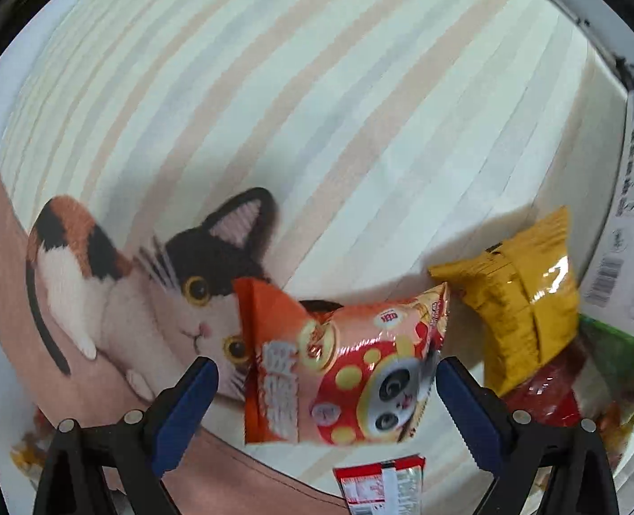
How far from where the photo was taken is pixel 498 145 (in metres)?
0.124

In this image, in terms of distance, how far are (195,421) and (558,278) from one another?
6.62 inches

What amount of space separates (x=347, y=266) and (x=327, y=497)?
18.5cm

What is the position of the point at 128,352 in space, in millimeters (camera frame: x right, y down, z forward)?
(-131, 62, 148)

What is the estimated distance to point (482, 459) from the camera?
57 mm

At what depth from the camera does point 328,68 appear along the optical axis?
0.124 metres

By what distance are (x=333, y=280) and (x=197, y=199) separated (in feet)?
0.278

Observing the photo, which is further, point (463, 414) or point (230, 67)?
point (230, 67)

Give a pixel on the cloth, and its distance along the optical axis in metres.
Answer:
(252, 489), 0.151 metres

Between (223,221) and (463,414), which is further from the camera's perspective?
(223,221)

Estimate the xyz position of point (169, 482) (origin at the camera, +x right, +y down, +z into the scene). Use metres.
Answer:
(-0.130, 0.188, 0.148)

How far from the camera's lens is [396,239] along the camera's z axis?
134 mm

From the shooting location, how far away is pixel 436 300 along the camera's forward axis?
11.1 cm

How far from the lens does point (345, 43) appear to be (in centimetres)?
12.1

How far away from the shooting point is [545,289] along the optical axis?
9.3 centimetres

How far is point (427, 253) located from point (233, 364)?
0.407ft

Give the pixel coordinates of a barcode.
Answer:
[364,514]

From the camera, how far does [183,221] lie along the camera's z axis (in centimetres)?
13.7

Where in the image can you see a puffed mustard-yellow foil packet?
(524, 298)
